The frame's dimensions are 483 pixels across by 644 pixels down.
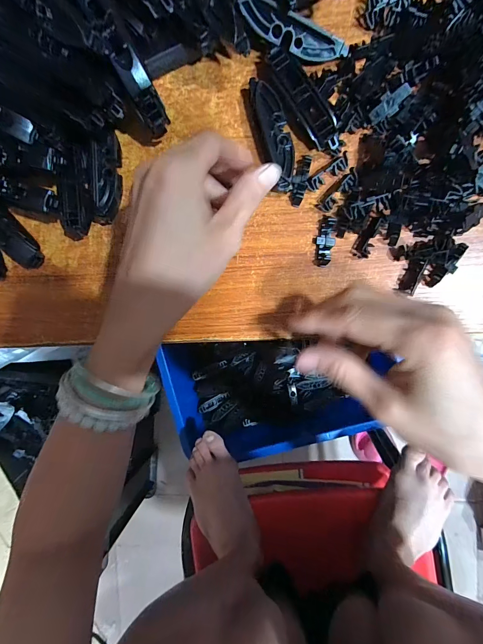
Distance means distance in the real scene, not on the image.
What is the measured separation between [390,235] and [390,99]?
88mm

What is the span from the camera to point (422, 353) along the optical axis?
0.132 meters

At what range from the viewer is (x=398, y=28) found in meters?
0.203

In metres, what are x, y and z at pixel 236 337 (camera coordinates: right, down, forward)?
(-0.004, 0.012, 0.234)

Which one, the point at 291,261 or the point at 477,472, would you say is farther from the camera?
the point at 291,261

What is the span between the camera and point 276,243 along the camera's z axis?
229 millimetres

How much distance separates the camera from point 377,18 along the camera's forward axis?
207 mm

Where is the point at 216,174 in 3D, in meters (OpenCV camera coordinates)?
(-0.017, -0.101, 0.206)

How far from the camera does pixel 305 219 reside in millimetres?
226

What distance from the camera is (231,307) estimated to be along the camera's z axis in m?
0.234

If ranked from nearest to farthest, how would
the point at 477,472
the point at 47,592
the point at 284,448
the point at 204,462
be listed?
1. the point at 477,472
2. the point at 47,592
3. the point at 204,462
4. the point at 284,448

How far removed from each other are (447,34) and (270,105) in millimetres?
118

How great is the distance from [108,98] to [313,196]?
0.505 ft

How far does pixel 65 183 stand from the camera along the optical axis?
22.0 cm

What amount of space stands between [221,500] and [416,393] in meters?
0.369

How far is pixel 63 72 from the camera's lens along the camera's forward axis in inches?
7.49

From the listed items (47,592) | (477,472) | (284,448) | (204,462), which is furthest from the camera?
(284,448)

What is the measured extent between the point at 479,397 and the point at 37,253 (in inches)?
11.86

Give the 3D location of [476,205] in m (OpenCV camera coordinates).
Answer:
(0.157, -0.078, 0.202)

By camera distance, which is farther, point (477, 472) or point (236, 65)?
point (236, 65)

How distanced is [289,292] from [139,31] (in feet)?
0.667

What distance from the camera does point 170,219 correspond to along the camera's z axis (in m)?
0.148

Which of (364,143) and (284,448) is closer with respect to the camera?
(364,143)
